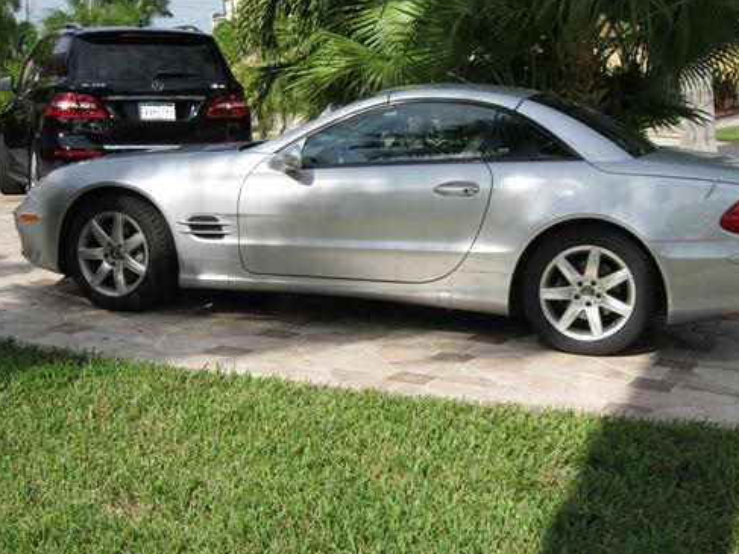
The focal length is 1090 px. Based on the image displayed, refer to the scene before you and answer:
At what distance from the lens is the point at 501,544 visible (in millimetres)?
3563

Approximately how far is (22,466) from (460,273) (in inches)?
100.0

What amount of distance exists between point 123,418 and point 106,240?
2.21 m

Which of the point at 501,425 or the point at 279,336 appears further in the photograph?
the point at 279,336

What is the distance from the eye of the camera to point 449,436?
175 inches

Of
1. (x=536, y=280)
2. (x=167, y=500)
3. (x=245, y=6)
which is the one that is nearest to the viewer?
(x=167, y=500)

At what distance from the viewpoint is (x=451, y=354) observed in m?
5.91

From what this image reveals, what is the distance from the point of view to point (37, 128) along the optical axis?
381 inches

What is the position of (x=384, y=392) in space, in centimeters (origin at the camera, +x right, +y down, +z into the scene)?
(7, 54, 509)

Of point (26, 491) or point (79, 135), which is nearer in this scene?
point (26, 491)

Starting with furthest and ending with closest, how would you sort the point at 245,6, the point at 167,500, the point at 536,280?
the point at 245,6, the point at 536,280, the point at 167,500

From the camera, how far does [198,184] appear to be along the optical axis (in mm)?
6488

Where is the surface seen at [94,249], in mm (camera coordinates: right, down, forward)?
(-1714, -171, 6842)

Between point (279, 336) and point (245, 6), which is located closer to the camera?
point (279, 336)

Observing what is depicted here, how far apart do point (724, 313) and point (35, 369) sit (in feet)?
11.5

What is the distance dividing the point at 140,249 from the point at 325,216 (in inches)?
51.3

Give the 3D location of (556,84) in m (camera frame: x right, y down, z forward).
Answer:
(1.49, -1.54, 8.59)

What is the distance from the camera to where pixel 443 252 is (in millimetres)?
5906

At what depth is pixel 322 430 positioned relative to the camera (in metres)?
4.57

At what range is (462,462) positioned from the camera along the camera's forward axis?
420 centimetres

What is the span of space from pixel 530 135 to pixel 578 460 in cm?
231

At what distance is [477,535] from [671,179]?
2.63m

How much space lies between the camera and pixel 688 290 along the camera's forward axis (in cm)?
551
